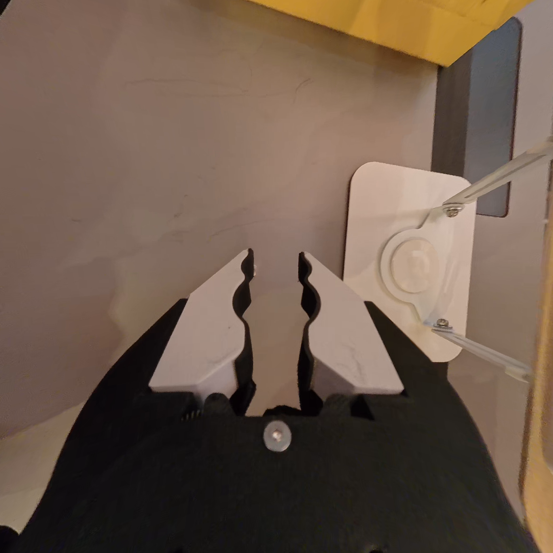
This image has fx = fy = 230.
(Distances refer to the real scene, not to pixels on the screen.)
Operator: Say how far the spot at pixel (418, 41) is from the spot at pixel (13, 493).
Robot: approximately 0.596 m
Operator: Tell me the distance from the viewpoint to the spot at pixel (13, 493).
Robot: approximately 0.209 m
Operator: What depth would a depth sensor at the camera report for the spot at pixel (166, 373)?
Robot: approximately 0.066 m
